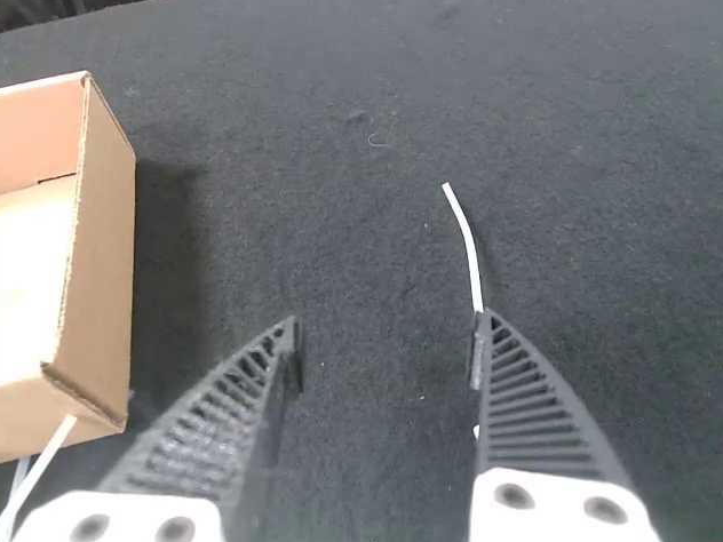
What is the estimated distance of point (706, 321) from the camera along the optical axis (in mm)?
197

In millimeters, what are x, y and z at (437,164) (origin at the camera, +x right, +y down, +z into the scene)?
(38, -53, 256)

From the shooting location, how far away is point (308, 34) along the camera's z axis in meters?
0.333

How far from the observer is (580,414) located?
0.095 m

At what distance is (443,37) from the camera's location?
1.043ft

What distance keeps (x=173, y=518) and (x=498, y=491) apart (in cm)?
4.7

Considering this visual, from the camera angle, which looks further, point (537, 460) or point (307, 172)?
point (307, 172)

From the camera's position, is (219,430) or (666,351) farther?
(666,351)

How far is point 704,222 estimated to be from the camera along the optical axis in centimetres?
22.3

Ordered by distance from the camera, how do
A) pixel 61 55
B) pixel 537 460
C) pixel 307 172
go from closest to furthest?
pixel 537 460 → pixel 307 172 → pixel 61 55

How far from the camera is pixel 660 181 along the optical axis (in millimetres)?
237

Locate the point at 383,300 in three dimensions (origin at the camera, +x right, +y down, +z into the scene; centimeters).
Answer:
(0.9, 1.2, 21.4)

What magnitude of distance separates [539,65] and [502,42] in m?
0.030

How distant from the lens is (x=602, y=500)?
79 millimetres

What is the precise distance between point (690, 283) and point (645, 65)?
0.143 metres

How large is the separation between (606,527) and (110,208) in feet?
0.702

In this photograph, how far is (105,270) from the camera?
0.202 meters
